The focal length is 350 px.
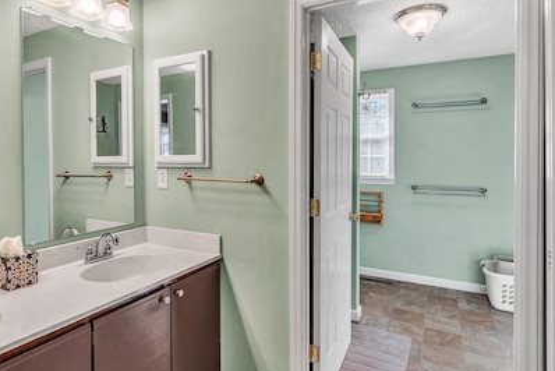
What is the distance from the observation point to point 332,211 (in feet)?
6.74

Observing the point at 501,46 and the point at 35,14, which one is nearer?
the point at 35,14

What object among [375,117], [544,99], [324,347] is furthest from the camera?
[375,117]

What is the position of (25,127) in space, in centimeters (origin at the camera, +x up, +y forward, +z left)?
(27, 153, 117)

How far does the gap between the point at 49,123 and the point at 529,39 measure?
2068 mm

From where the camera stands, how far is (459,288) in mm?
3743

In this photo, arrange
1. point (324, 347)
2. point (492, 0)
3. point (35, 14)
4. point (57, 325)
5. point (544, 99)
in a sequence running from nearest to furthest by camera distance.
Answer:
point (57, 325), point (544, 99), point (35, 14), point (324, 347), point (492, 0)

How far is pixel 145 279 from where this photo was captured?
1475 millimetres

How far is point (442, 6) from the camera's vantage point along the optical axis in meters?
2.33

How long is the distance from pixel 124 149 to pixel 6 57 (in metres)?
0.73

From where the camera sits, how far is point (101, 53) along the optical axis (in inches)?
74.7

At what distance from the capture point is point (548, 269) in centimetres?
122

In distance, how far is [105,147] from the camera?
1.95 m

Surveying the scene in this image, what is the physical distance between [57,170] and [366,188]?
10.8ft

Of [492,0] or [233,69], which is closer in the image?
[233,69]

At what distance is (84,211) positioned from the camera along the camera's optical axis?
6.05 feet

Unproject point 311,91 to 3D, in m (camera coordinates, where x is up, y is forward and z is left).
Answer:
(0.47, 1.76, -0.17)

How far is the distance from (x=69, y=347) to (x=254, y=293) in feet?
3.03

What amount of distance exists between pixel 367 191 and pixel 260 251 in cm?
258

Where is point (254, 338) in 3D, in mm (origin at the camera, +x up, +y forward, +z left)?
(-819, 1852, 129)

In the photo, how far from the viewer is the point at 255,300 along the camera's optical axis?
1839 mm

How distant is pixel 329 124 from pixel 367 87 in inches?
93.5

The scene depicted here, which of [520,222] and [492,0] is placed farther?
[492,0]
